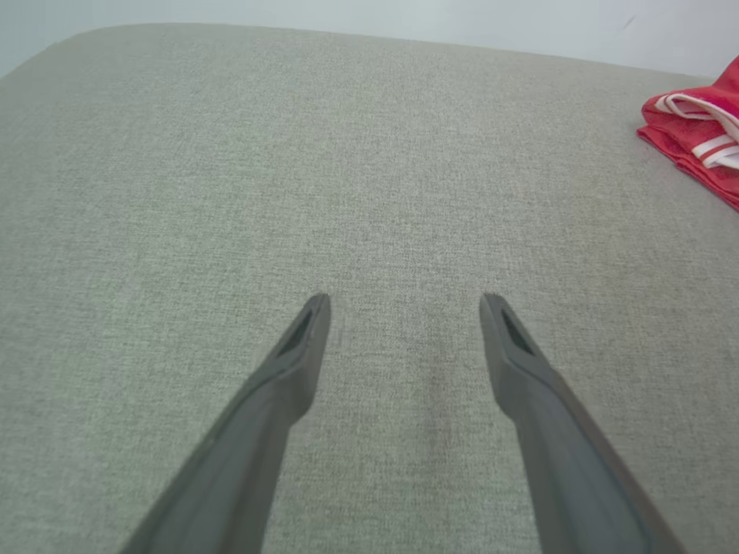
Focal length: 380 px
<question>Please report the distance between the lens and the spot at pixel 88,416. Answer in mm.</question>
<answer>About 141 mm.</answer>
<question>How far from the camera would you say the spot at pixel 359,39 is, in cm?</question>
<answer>About 32.3 cm.</answer>
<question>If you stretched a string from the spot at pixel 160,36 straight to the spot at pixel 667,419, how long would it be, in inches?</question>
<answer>About 17.5 in.</answer>
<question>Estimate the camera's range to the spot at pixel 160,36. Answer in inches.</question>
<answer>About 12.9 in.</answer>
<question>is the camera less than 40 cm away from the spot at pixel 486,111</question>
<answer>Yes.</answer>
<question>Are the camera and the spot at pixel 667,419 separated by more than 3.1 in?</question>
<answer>Yes.</answer>
